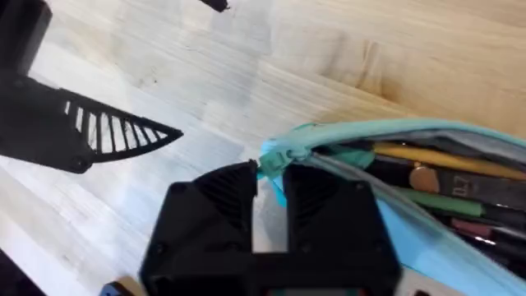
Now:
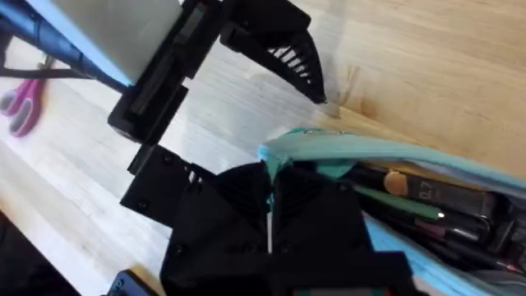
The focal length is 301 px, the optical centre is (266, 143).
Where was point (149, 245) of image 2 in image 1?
[138, 253]
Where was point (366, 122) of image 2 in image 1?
[387, 106]
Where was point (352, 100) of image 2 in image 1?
[370, 81]
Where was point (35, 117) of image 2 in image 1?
hidden
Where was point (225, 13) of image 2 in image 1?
out of view
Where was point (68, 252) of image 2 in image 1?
[47, 263]
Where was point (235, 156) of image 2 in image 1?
[235, 149]
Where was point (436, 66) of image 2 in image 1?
[467, 38]
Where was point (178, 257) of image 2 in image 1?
on the gripper
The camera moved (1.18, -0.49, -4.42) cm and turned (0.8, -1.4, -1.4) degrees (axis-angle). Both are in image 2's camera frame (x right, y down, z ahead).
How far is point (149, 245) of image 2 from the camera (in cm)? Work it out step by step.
Match in image 1: (138, 253)
Lens distortion: small
Corrected for the turn = (138, 253) rotated by (-0.8, 1.4, 1.4) degrees = (143, 254)
Parallax in y = 254 - 245 = 9 px, too small to triangulate
Estimated depth ≈ 37.0 cm
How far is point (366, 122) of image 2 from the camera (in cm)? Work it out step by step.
Match in image 1: (387, 106)
Lens distortion: small
Corrected for the turn = (387, 106) rotated by (-0.8, 1.4, 1.4) degrees = (396, 113)
Parallax in x = 396 - 366 = 30 px
Pixels from centre = 396 - 266 = 130 px
Depth = (focal length × move right - pixels from centre × move ahead) / parallax = (301 × 1.18 - 130 × (-4.42)) / 30 = (355.18 - (-574.6)) / 30 = 929.78 / 30 = 31.0 cm
